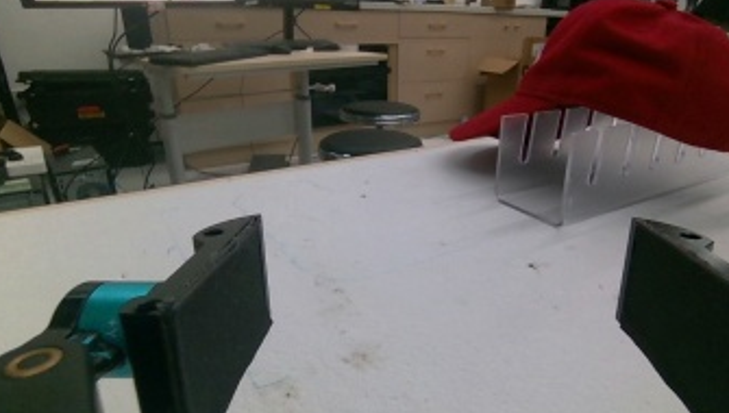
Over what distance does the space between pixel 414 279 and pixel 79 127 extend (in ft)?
8.75

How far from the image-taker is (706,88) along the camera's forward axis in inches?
12.59

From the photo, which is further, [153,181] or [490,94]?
[490,94]

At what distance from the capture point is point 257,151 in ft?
8.80

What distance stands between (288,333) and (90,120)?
8.729 feet

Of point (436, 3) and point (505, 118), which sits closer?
point (505, 118)

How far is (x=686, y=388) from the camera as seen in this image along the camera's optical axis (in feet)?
0.25

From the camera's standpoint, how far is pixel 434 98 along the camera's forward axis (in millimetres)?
3076

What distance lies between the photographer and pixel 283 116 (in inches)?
82.59

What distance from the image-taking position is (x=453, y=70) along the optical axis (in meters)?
3.06

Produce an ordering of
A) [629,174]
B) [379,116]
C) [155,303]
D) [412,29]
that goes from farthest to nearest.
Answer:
[412,29], [379,116], [629,174], [155,303]

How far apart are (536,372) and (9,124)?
8.851 feet

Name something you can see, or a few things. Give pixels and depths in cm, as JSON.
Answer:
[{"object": "cap", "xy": [651, 64], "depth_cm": 32.8}]

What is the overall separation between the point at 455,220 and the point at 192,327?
11.04 inches

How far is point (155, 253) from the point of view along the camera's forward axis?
296mm

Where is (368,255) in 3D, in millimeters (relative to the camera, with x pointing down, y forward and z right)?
(30, 289, 3)

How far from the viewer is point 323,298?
0.25 meters

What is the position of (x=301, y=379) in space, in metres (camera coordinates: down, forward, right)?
(0.070, 0.191, -0.025)
